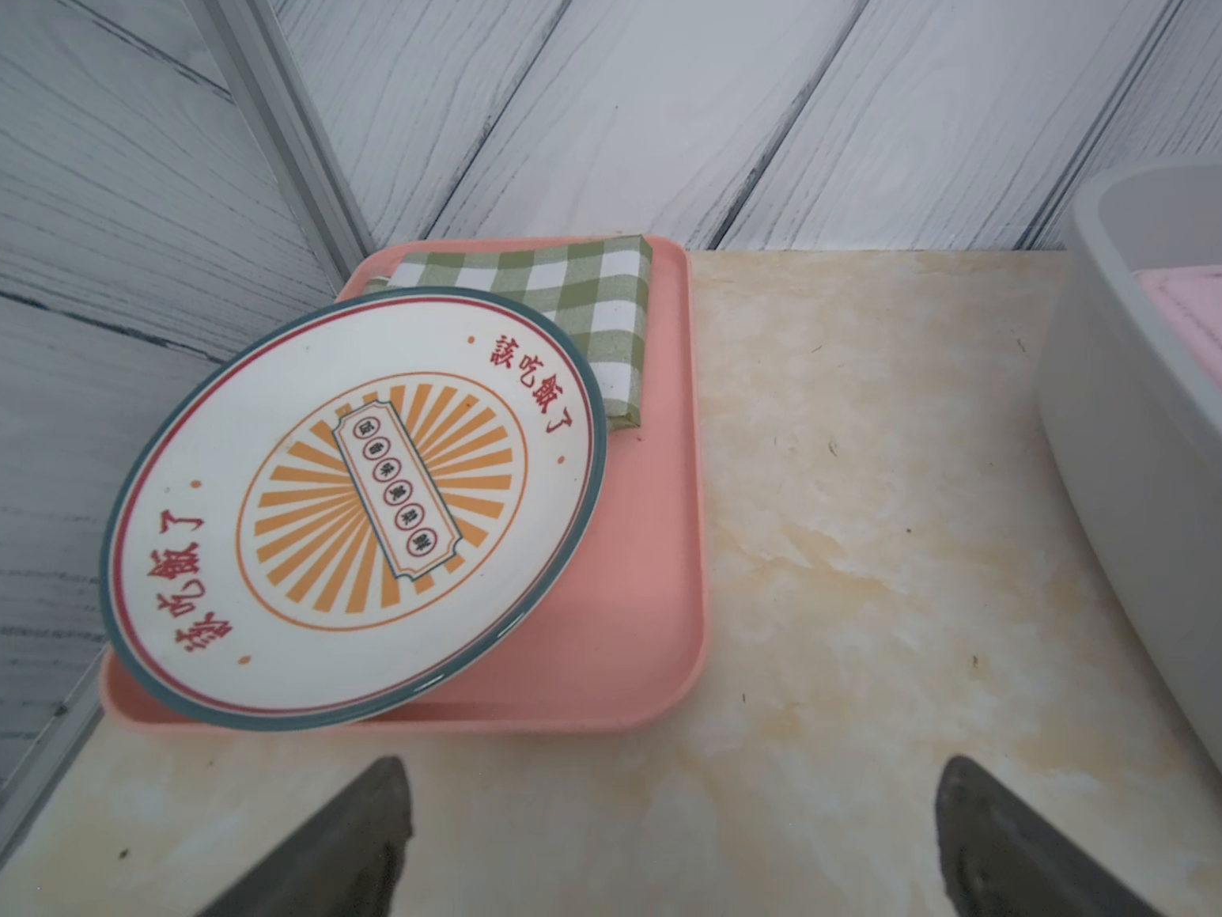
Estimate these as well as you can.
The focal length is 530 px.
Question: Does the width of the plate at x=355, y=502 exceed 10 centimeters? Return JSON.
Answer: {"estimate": true}

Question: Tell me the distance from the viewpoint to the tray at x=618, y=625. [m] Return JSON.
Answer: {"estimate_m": 0.204}

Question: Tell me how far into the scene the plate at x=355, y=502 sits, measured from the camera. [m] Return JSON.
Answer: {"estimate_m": 0.230}

